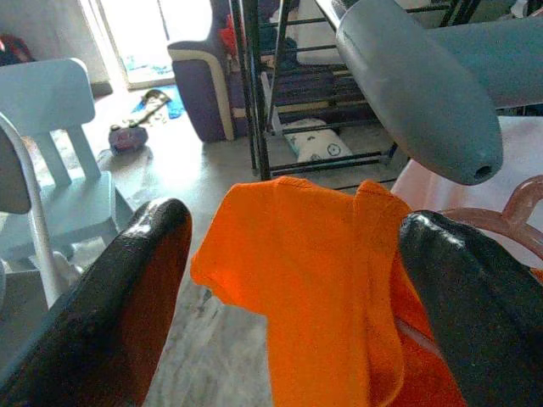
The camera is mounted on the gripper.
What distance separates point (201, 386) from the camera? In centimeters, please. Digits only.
79.6

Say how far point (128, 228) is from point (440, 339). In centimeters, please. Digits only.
7.7

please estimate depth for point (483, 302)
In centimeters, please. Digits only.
6.6

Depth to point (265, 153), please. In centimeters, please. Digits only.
70.0

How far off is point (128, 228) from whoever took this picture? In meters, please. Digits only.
0.079

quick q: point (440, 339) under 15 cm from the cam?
Yep.

